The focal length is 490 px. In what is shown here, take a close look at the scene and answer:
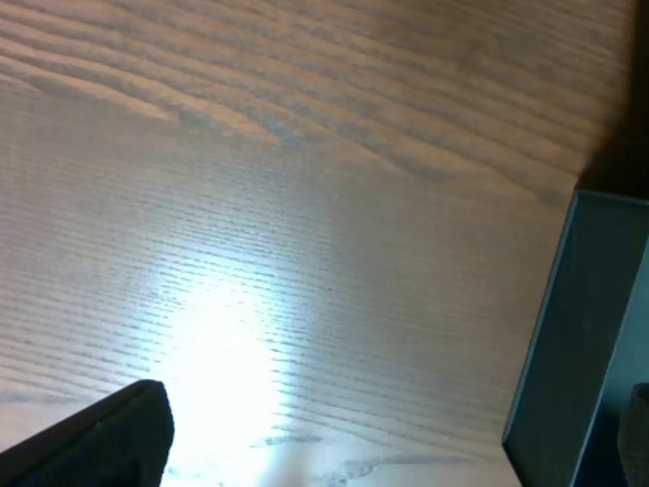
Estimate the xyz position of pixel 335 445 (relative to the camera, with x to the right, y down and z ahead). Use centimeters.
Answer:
(0.9, 13.4, 33.1)

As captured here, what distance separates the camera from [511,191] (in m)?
0.292

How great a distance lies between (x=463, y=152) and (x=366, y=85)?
2.75 inches

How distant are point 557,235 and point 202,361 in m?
0.238

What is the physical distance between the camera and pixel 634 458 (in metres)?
0.084

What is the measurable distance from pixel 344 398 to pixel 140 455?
0.246m

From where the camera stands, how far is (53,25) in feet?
0.940

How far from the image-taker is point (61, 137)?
299 millimetres

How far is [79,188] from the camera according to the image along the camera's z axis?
0.998 feet

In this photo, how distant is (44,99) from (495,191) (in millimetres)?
264

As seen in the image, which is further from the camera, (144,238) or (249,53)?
(144,238)

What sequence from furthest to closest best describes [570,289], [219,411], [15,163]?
[219,411] → [15,163] → [570,289]

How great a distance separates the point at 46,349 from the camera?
12.82 inches

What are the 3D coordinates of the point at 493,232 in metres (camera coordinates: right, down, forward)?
(0.106, -0.007, 0.298)

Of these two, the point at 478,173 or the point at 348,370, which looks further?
the point at 348,370

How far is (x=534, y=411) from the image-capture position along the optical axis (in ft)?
0.956

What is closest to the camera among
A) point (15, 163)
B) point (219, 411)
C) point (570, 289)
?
point (570, 289)

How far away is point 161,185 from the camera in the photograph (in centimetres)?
30.2

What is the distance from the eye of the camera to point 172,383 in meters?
0.327

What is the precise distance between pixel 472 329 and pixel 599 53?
187 mm

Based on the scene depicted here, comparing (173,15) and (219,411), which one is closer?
(173,15)

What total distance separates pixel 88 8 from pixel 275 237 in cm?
16.0

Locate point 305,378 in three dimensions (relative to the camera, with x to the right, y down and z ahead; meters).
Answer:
(-0.011, 0.087, 0.322)
